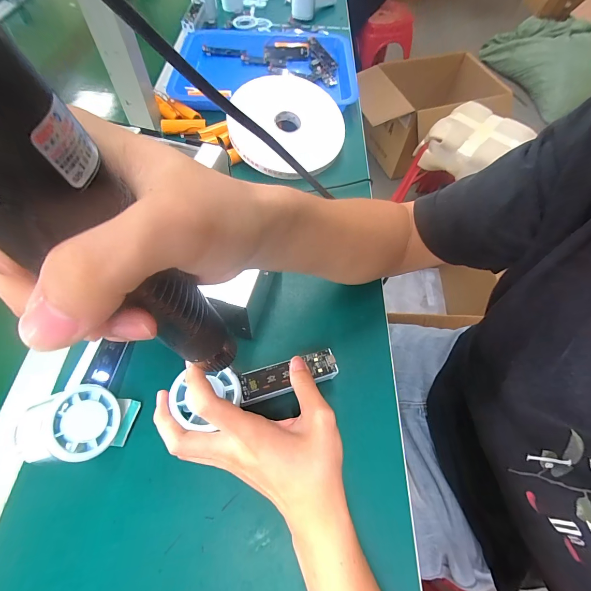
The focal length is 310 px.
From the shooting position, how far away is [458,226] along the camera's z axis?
0.282m

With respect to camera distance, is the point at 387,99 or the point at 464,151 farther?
the point at 387,99

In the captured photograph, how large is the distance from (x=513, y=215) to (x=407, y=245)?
0.092 m

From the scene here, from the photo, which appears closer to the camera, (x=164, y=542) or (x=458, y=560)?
(x=164, y=542)

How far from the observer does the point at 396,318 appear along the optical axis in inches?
31.18

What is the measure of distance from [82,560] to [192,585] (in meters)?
0.092

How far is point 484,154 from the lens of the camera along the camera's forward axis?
0.999 m

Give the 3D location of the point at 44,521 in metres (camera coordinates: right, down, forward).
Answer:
(-0.205, 0.185, 0.255)

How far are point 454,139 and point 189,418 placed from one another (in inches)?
45.99

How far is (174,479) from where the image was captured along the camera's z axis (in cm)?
28.1

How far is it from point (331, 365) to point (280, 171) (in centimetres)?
30.1

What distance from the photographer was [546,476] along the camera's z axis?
23.6cm

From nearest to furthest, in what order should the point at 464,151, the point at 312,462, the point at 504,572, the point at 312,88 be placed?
the point at 312,462
the point at 504,572
the point at 312,88
the point at 464,151

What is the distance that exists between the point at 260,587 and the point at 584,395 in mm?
277

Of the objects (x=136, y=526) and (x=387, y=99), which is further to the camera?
(x=387, y=99)

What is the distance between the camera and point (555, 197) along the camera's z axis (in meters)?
0.238

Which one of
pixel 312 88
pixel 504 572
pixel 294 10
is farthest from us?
pixel 294 10

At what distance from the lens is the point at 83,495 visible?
0.267 meters

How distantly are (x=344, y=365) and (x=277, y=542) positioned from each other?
167mm

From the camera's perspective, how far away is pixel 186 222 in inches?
3.91

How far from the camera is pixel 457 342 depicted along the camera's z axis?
20.51 inches

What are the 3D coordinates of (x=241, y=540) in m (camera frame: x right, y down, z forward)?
(-0.045, 0.205, 0.262)

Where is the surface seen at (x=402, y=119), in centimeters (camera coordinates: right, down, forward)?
(46.5, -76.1, 135.6)
